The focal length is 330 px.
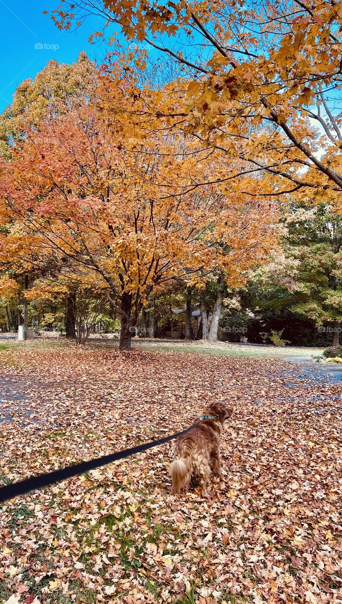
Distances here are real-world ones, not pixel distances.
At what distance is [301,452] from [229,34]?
5.93m

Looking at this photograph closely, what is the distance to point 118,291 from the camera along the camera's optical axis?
12125 millimetres

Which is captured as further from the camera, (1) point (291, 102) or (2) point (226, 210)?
(2) point (226, 210)

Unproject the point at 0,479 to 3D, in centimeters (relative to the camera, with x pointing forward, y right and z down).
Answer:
(366, -189, 196)

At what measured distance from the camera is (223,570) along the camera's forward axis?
2561 millimetres

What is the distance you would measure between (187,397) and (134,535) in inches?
180

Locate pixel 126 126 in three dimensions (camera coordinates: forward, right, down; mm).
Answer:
(4770, -642, -2525)

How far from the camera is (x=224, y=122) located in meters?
3.79

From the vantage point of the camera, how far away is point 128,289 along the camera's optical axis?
10.9 m

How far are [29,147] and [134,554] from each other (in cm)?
1086

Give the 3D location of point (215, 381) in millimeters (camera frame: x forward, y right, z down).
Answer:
(9281, 1263, 2215)

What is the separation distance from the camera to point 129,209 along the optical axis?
9852 millimetres

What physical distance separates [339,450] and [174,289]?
18876 millimetres

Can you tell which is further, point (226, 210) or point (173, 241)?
point (226, 210)

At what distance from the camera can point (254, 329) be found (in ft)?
88.3

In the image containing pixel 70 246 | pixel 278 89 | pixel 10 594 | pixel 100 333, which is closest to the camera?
pixel 10 594

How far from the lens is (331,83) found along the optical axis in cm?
463

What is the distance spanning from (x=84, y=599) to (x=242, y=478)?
2.19m

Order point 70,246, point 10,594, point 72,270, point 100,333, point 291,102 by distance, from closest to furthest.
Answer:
point 10,594 < point 291,102 < point 70,246 < point 72,270 < point 100,333

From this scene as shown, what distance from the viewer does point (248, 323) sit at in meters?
26.5

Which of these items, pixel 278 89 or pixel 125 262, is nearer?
pixel 278 89

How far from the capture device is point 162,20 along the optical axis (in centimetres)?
338

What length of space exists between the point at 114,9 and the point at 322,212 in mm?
22869
